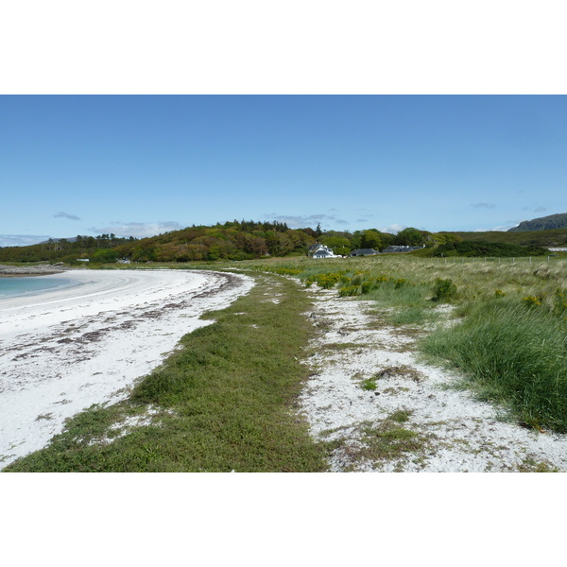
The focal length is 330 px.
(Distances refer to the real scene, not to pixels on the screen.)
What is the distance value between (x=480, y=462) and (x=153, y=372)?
16.6 feet

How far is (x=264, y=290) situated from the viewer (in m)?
19.8

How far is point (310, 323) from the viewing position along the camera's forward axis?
32.7 feet

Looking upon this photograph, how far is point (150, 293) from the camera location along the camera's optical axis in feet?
74.2

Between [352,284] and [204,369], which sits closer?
[204,369]

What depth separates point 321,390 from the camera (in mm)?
5172

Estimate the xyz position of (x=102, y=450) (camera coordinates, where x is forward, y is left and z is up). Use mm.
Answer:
(3613, 1985, -1829)

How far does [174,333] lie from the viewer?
948 cm

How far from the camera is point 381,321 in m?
9.34

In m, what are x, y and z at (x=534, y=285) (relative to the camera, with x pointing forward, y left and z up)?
(13.27, -10.11, -0.10)

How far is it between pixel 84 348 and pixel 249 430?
6238 mm

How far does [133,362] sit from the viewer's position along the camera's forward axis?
6895mm

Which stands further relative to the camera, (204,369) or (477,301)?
(477,301)

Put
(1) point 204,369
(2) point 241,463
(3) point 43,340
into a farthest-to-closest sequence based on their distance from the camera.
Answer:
(3) point 43,340, (1) point 204,369, (2) point 241,463

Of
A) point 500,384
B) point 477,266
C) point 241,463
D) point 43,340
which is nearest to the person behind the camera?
point 241,463

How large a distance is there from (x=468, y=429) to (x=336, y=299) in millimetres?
10938

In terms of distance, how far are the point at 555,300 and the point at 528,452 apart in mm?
6753

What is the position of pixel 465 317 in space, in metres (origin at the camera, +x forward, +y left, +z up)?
(8.00, -4.42, -0.84)

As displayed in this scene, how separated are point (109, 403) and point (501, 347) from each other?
19.9 ft

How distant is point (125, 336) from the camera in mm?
9336

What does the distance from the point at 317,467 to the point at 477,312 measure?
6.55 m

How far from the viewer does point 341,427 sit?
13.2ft

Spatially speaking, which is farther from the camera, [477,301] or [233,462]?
[477,301]
